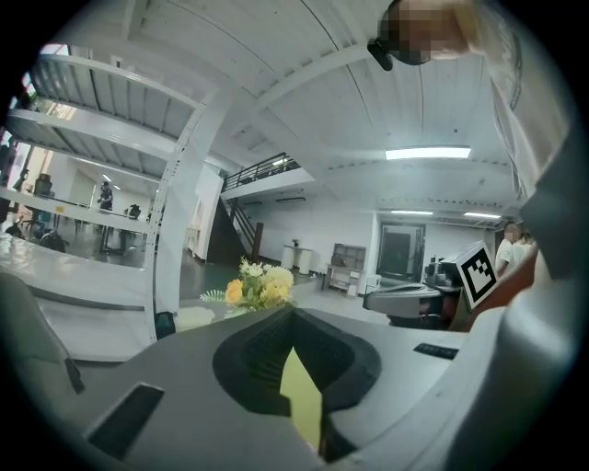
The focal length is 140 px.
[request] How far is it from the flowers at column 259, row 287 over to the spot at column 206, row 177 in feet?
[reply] 16.4 ft
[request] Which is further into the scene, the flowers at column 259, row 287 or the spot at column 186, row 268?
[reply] The spot at column 186, row 268
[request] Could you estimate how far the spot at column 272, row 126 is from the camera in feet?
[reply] 5.8 ft
